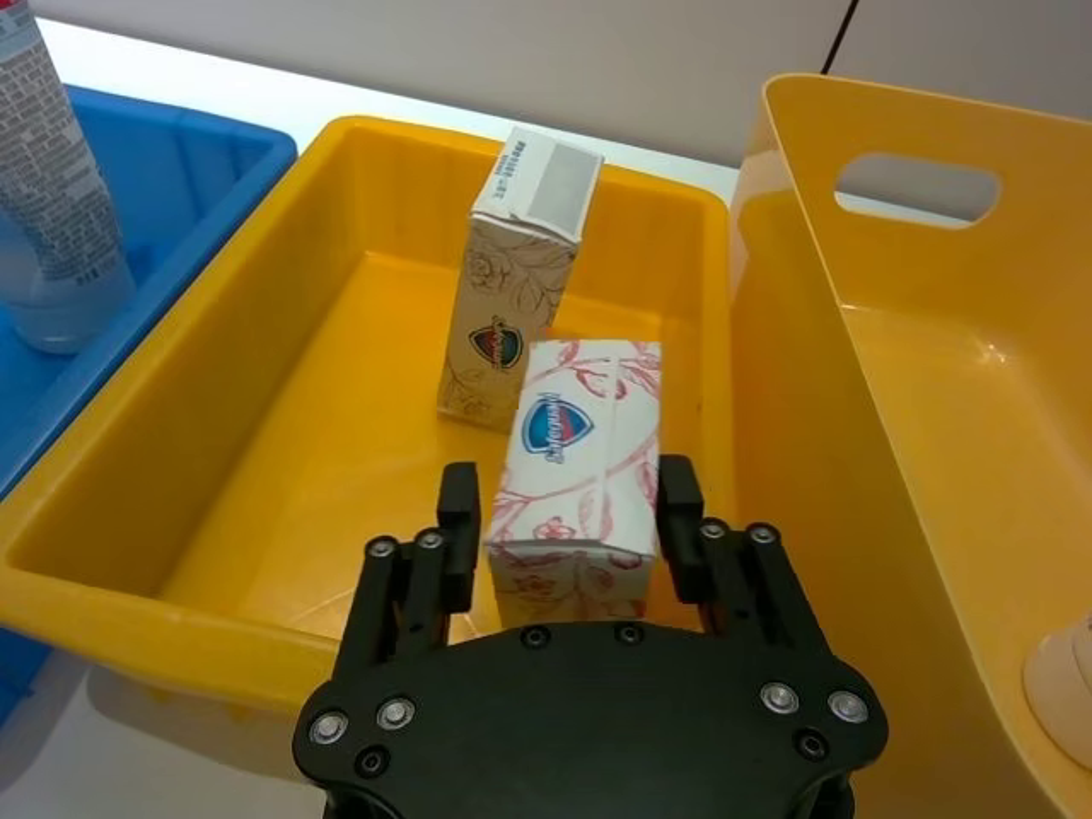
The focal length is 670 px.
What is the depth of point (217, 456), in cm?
23.6
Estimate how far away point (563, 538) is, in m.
0.14
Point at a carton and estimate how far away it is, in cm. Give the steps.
Location: (577, 471)
Opposite edges: (502, 480), (656, 485)
Size in pixels = sqrt((656 - 502)**2 + (485 - 480)**2) = 154 px
True size ~ 3.4 cm
Distance from the camera = focal length * true size / size in pixels = 670 * 3.4 / 154 = 14.8 cm
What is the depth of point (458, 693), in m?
0.11
